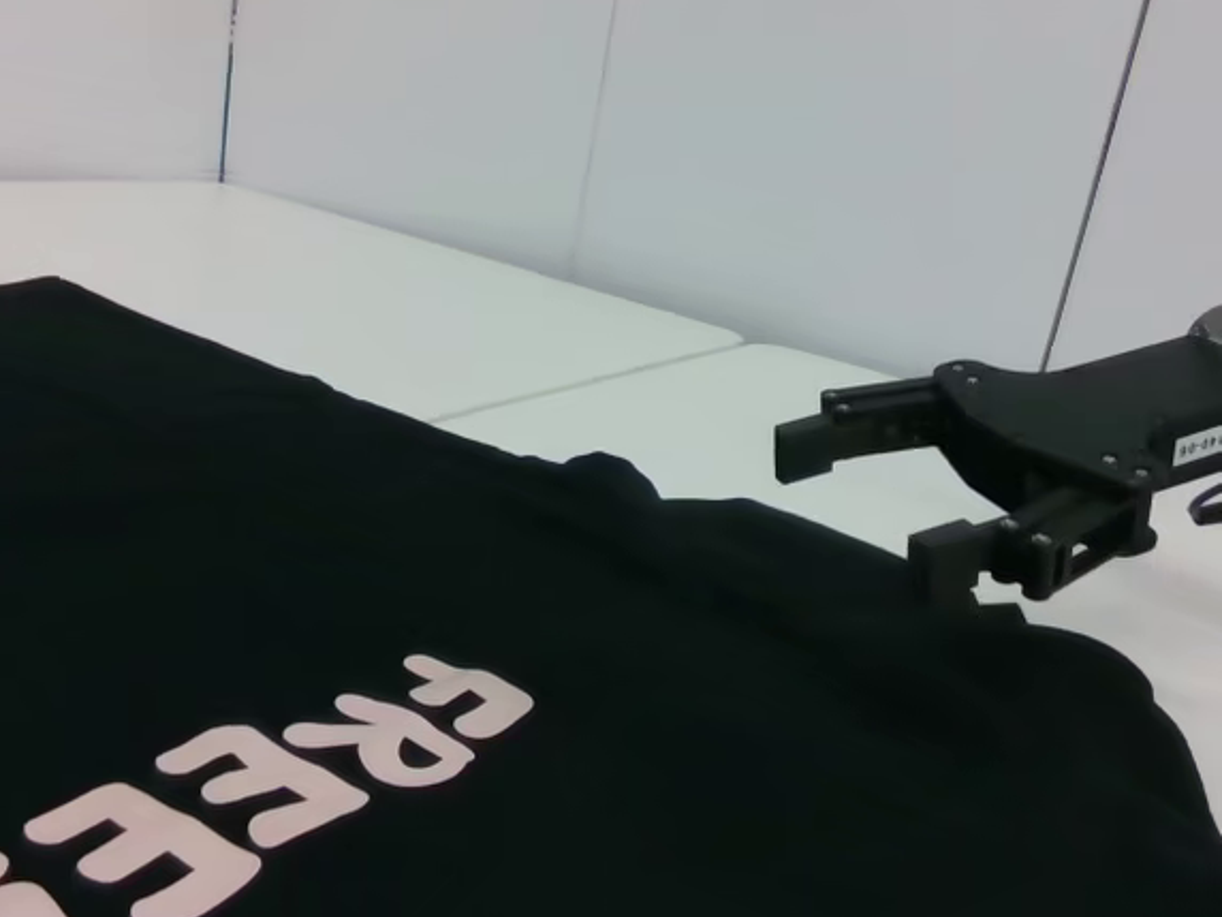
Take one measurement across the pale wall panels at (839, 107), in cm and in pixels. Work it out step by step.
Actual span ≈ 33.3 cm
Opposite edges: (613, 73), (1096, 147)
Span in pixels = √((1096 - 613)² + (147 - 73)²) = 489 px
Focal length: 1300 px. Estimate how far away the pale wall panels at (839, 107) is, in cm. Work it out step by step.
Distance from the camera = focal length × actual span / span in pixels = 1300 × 33.3 / 489 = 88.5 cm
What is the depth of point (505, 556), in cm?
47.6
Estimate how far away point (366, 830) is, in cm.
31.6
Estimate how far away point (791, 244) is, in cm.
90.3
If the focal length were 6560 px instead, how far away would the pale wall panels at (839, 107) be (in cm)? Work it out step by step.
Distance from the camera = focal length × actual span / span in pixels = 6560 × 33.3 / 489 = 446.7 cm
